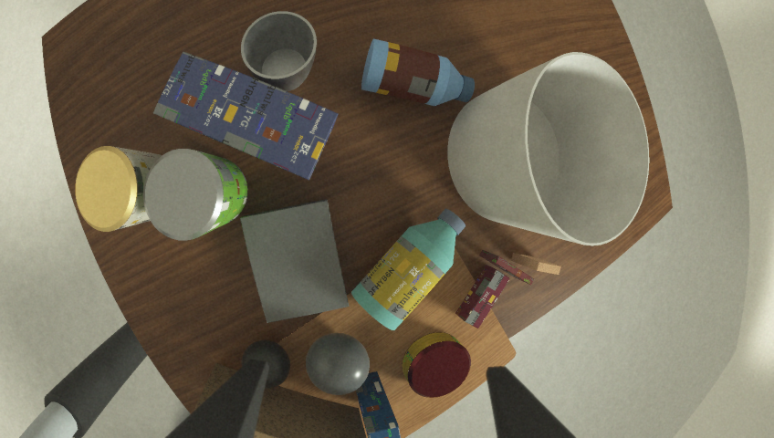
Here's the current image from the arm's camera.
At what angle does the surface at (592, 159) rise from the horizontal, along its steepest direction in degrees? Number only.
89
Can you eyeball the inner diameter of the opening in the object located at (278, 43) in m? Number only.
0.065
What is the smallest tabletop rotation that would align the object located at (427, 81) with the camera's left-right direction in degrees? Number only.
9
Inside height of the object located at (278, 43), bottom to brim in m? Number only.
0.072
